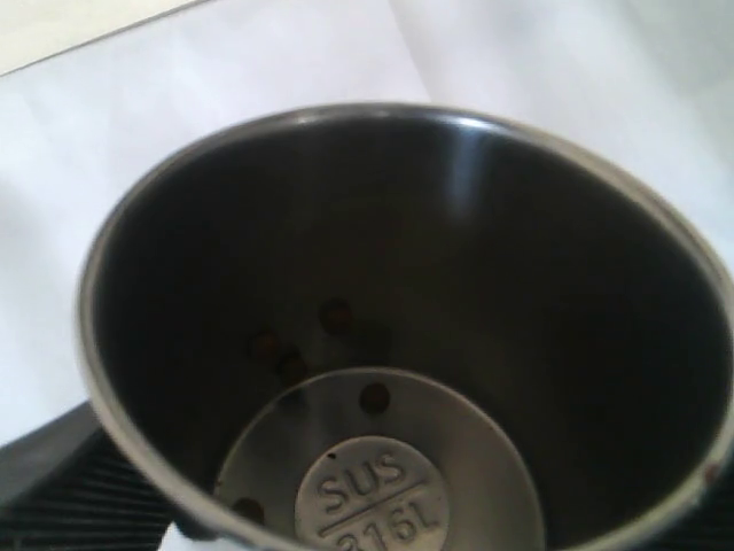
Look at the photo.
| depth of the surface at (304, 224) (inches) | 5.0 |
| camera depth of the surface at (422, 85) (inches) | 19.5 |
| camera-to-surface at (504, 43) distance (inches) | 20.0 |
